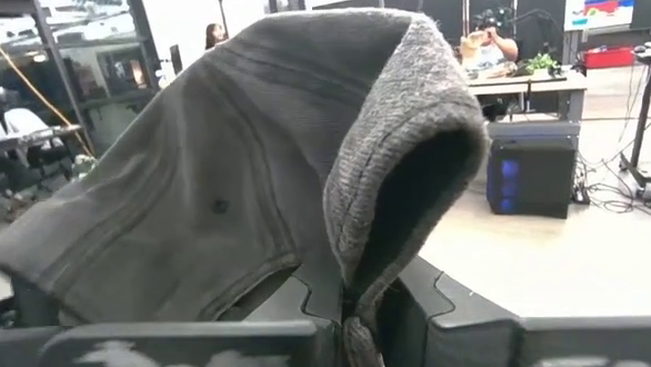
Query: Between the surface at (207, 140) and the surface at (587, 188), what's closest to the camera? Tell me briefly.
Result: Pretty sure it's the surface at (207, 140).
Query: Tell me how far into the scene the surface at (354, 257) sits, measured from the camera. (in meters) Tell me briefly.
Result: Its depth is about 0.08 meters.
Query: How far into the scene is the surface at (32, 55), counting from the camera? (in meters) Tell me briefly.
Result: Maybe 4.07 meters.
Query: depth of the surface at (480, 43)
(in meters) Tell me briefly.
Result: Roughly 2.96 meters.
